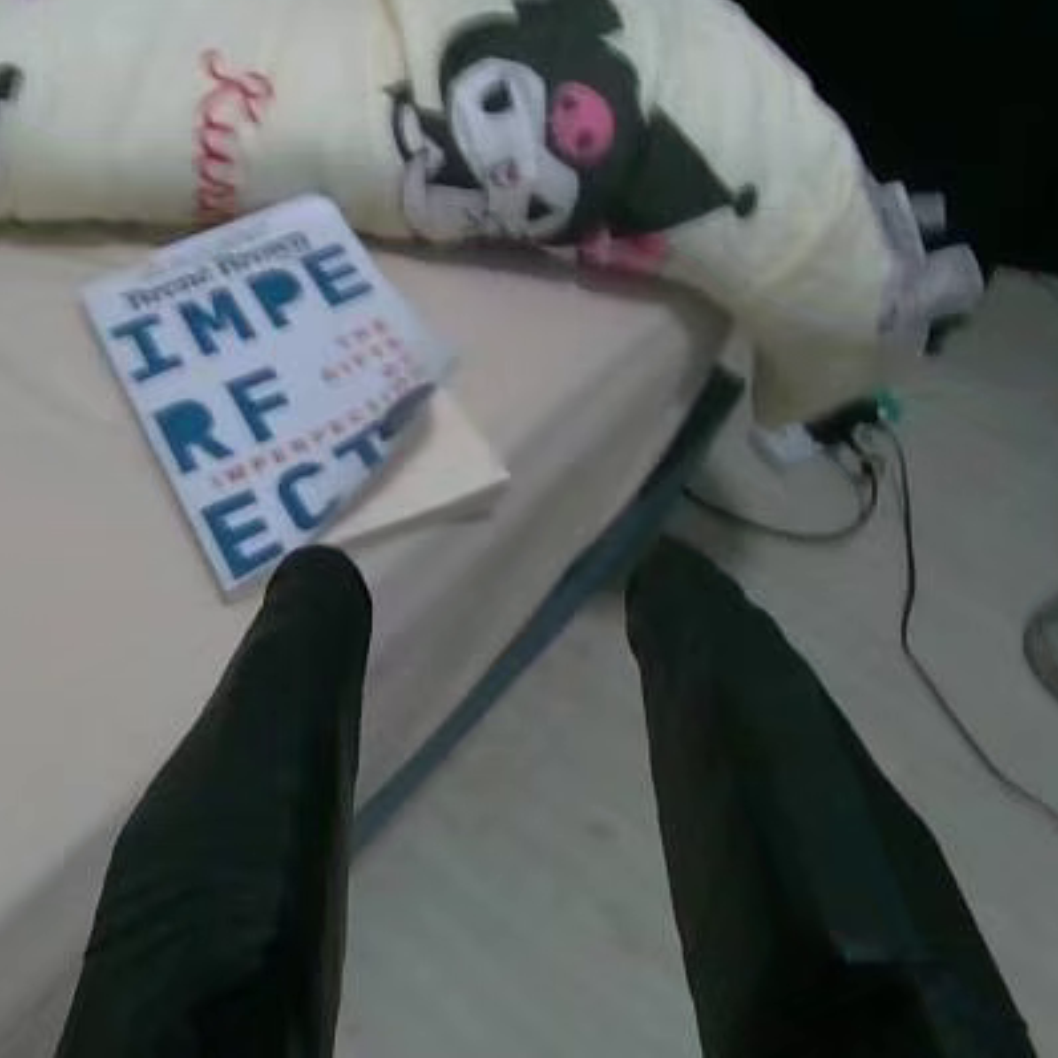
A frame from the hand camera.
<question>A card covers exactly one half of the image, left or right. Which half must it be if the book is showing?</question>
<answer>Right</answer>
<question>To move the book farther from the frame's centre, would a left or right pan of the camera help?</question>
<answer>Right</answer>
